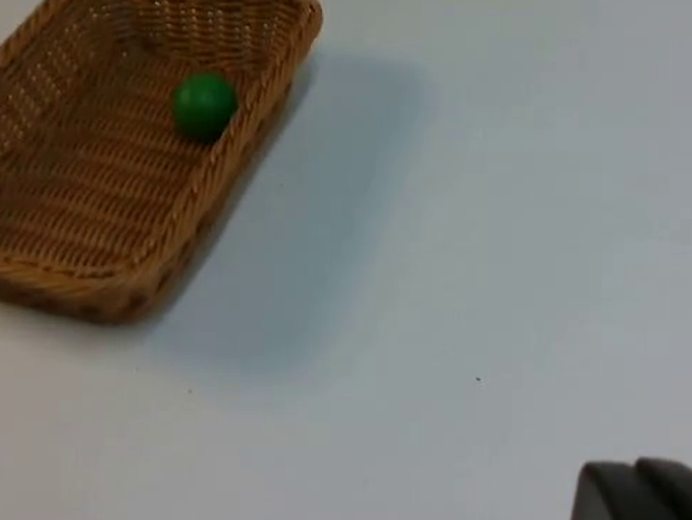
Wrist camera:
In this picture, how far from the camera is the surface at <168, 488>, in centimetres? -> 41.9
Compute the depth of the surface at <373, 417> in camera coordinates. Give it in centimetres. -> 44.5
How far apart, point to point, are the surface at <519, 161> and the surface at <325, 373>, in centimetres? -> 21.1
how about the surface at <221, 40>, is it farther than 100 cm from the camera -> No.
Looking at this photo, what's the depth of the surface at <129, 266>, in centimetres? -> 44.6
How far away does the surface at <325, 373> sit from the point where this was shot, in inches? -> 18.3
